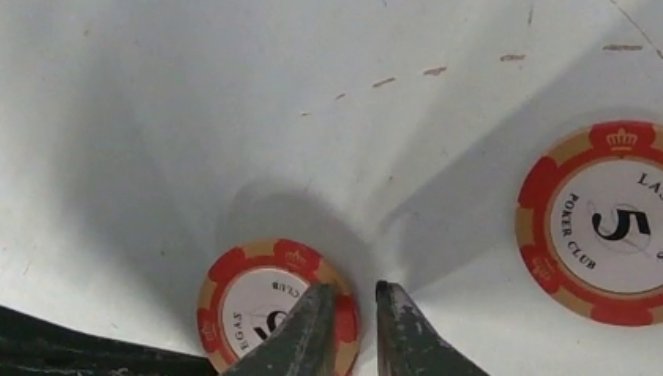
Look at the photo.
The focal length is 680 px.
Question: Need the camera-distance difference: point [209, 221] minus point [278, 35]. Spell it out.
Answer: one inch

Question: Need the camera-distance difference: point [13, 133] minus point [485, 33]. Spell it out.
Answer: three inches

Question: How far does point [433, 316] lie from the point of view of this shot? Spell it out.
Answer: six inches

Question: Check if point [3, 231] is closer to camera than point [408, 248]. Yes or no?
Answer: no

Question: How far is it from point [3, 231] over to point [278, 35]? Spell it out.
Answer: five inches

